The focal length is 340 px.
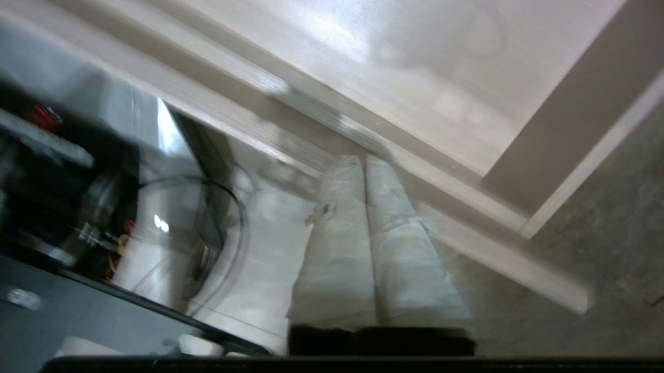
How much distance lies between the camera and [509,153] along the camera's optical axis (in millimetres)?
440

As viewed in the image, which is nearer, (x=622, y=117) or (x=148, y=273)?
(x=622, y=117)

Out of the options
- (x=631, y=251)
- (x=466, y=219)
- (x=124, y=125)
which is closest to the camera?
(x=466, y=219)

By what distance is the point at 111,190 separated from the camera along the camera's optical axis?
0.491 metres

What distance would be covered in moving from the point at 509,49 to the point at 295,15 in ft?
0.847

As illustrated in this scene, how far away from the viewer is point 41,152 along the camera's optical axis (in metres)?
0.468

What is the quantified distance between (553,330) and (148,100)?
1.929 feet

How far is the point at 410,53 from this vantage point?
40.4cm

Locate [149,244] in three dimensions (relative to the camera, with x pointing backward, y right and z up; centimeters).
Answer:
(-50.3, -27.6, -8.5)

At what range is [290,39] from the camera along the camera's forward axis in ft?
1.308

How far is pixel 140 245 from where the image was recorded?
503mm

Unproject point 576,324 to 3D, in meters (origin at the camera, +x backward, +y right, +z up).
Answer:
(-0.384, 0.282, -0.157)

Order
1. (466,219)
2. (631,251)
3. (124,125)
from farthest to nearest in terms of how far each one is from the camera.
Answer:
1. (124,125)
2. (631,251)
3. (466,219)

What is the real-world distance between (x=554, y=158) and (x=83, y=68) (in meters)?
0.571

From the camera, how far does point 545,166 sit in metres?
0.372

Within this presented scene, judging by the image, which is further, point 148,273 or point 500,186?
point 148,273

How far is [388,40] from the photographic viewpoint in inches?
15.70

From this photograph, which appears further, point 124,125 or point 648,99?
point 124,125

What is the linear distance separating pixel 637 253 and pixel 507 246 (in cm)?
18.8

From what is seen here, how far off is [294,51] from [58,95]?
314mm

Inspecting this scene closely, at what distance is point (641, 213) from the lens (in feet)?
1.221

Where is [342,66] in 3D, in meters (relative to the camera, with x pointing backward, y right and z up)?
(-0.411, 0.011, 0.150)

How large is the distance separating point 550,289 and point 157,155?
487 mm
